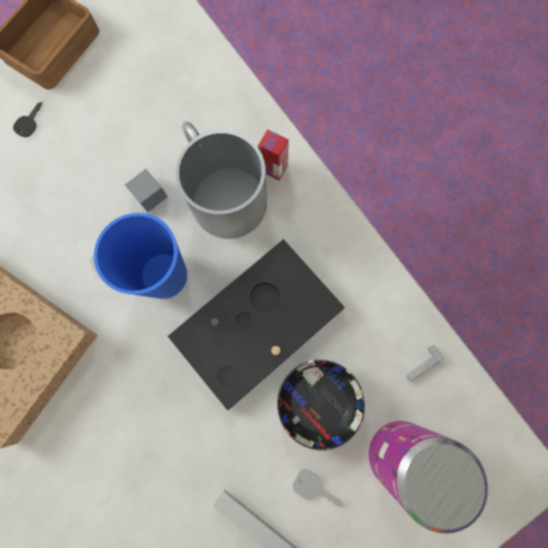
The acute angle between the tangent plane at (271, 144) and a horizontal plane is 1 degree.
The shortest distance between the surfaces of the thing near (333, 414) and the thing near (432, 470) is 0.8 inches.
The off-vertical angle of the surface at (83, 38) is 0 degrees.
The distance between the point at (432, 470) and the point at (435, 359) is 5.8 inches.
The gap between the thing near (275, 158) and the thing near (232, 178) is 0.3 inches.
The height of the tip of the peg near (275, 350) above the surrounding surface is 1.0 inches.
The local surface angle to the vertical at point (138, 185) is 90 degrees.
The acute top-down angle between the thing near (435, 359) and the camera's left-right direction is 33 degrees.
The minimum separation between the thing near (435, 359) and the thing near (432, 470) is 1.5 inches.
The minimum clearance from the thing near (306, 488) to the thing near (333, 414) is 1.1 inches.
